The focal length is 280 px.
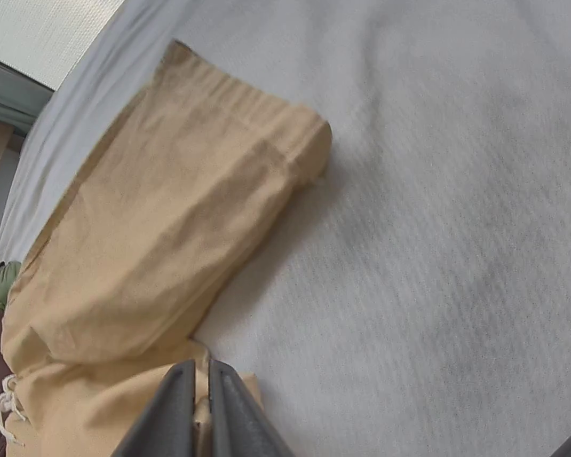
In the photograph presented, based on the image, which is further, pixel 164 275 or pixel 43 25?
pixel 43 25

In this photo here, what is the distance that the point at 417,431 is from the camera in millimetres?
86

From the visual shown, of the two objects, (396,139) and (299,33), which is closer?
(396,139)

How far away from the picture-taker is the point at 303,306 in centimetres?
11.9

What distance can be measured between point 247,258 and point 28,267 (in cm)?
40.3

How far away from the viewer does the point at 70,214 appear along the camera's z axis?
0.268 m

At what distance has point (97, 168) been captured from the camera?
0.259 meters

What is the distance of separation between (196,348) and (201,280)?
0.044 m

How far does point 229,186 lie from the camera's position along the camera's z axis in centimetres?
12.2

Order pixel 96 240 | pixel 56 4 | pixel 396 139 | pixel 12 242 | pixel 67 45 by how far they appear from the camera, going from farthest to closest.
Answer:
pixel 67 45 > pixel 56 4 > pixel 12 242 > pixel 96 240 > pixel 396 139

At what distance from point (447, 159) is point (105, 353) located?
202 mm

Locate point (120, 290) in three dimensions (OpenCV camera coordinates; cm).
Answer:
(-8.3, 3.4, 12.5)

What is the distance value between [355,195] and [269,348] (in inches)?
2.98

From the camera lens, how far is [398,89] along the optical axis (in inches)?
4.77

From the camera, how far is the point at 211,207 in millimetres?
123

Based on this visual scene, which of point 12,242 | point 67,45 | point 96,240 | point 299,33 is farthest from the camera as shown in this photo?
point 67,45

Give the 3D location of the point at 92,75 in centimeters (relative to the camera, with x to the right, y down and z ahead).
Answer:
(-40.7, -34.7, 45.8)

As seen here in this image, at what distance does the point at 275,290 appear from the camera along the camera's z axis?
12.6cm

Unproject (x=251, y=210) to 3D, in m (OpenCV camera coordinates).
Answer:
(-0.014, -0.008, 0.117)

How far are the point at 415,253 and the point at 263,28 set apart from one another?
19.0 cm

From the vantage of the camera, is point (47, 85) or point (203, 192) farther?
point (47, 85)

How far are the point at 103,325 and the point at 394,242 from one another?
0.502 ft

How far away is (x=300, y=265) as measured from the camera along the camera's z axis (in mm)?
124
